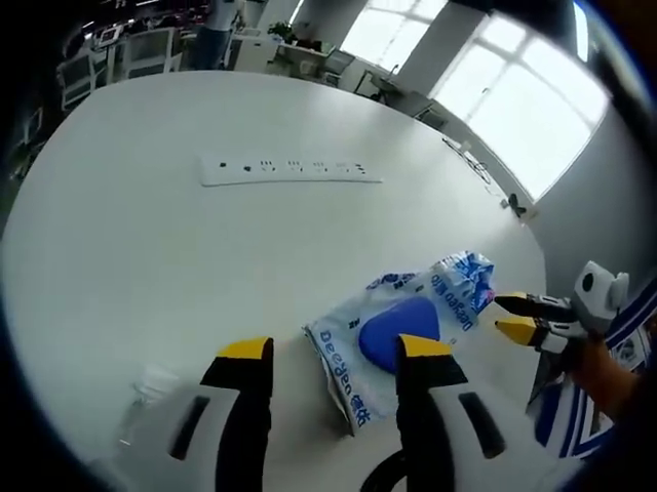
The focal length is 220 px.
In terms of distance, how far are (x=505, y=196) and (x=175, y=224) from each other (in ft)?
5.835

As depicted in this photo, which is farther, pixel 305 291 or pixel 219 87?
pixel 219 87

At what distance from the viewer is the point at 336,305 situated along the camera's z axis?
7.75 inches

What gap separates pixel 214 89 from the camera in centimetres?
36.0

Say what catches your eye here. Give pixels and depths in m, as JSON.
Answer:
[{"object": "long white power strip", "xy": [291, 169], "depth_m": 0.285}, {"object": "round white table", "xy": [154, 236], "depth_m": 0.152}, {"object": "white wipes pack", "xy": [394, 330], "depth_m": 0.193}]

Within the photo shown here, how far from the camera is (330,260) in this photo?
0.737 ft

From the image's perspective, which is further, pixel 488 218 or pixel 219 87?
pixel 488 218

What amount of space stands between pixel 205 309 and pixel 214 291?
17mm

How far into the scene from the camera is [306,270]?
0.207 meters

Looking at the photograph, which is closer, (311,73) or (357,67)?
(311,73)

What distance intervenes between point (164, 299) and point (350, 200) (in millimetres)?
254

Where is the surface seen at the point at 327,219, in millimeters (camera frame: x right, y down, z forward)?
(-8, -29, 258)

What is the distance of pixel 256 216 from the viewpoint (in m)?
0.216

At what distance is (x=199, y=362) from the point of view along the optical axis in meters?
0.119

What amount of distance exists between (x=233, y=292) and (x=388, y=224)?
0.735ft

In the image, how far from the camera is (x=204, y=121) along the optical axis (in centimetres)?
27.6

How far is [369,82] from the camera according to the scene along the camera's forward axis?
2.338 meters

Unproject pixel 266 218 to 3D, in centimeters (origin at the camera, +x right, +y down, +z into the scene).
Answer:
(-7.2, -2.6, 22.1)
